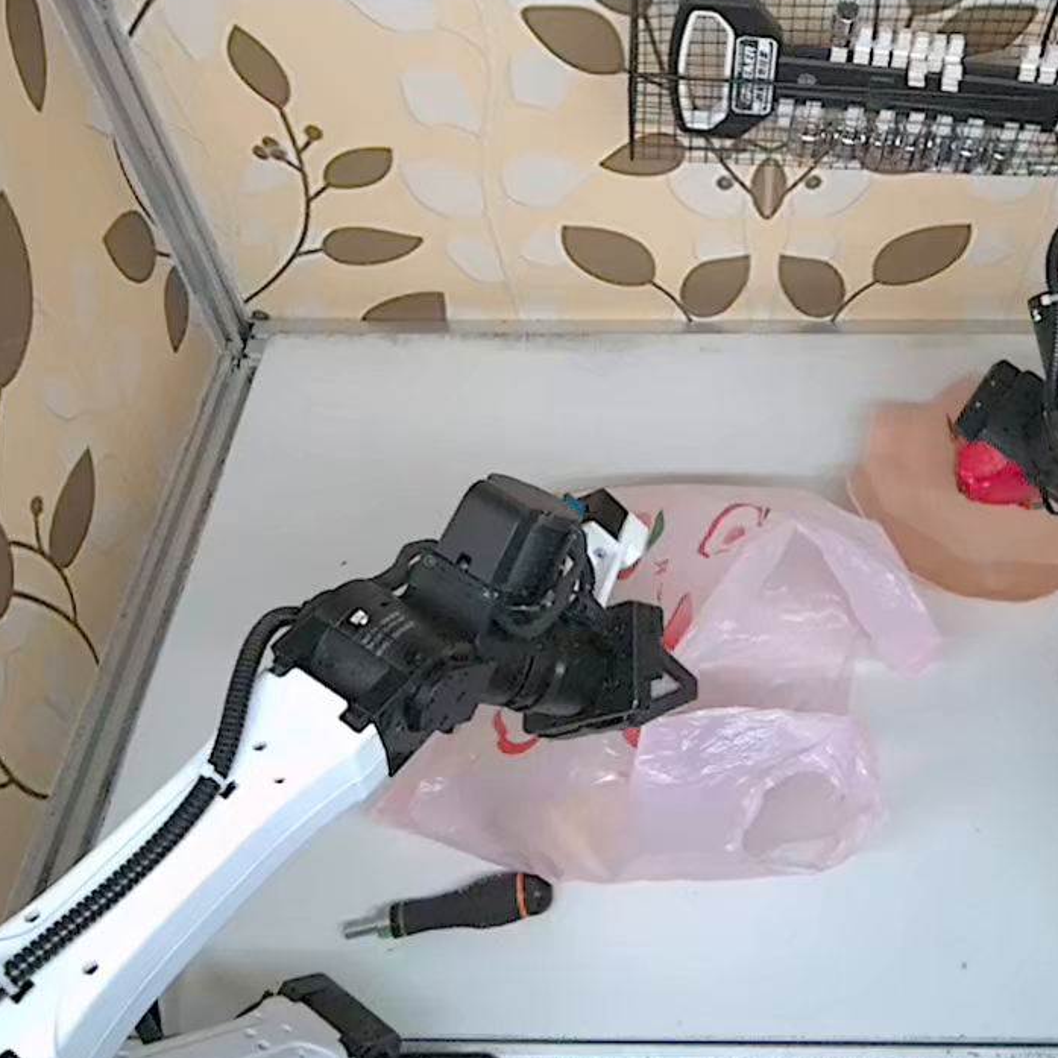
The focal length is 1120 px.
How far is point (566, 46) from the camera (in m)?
1.007
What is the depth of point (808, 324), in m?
1.261
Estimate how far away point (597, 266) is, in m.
1.206
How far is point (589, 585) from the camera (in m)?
0.644
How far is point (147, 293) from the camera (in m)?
1.122
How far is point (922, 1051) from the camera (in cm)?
78.6
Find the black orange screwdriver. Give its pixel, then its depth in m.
(491, 900), 0.820 m
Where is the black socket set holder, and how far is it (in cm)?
(733, 70), 85.5 cm
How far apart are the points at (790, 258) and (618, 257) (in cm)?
18.4
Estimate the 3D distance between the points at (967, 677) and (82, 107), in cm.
94.4
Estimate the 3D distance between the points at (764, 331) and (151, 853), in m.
0.914
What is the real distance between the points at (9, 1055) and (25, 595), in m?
0.600
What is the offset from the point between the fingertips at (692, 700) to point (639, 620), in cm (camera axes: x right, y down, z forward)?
-3.1, -6.6, -8.2
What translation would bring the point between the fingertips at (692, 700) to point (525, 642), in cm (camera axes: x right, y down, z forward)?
-9.1, -5.9, -11.9
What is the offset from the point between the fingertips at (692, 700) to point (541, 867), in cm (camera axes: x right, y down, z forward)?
-11.0, 13.9, 7.7
